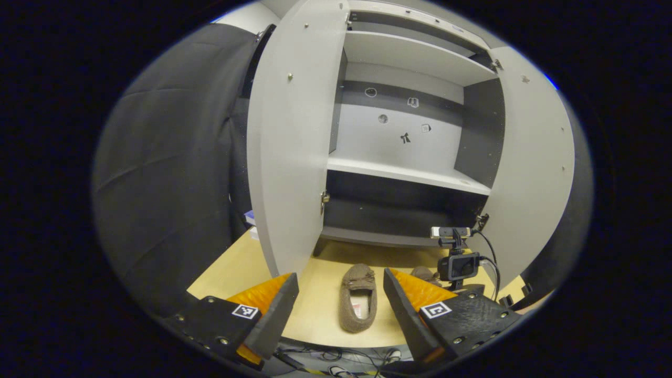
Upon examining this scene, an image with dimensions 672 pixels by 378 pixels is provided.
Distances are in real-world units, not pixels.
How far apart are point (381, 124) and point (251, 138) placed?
503 mm

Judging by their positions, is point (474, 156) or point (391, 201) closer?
point (474, 156)

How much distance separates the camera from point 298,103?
0.542 ft

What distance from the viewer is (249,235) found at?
1.843ft

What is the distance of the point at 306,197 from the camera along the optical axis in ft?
0.91

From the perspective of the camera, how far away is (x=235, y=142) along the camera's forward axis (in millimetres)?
614

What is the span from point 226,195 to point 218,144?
284 mm

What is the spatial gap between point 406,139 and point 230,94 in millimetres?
784

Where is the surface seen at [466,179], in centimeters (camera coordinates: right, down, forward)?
(38.9, -3.8, 38.5)

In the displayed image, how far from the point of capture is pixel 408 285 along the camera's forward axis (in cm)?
10.2

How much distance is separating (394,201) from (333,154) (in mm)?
310

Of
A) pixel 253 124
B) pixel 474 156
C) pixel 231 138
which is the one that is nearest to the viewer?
pixel 253 124

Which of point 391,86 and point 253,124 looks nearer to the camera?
point 253,124

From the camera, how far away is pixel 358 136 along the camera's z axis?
0.55 metres

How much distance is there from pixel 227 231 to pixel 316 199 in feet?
2.41

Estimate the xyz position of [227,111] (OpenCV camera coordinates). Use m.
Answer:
(-0.487, -0.403, 0.557)

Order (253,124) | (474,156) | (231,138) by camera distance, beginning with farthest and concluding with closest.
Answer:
(231,138)
(474,156)
(253,124)

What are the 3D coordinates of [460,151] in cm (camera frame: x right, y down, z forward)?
(46.6, -16.3, 48.3)

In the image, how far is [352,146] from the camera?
56.1cm

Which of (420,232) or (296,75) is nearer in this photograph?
(296,75)

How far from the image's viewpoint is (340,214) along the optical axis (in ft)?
1.67

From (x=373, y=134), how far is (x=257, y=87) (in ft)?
1.62

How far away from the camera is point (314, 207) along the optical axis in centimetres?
33.5
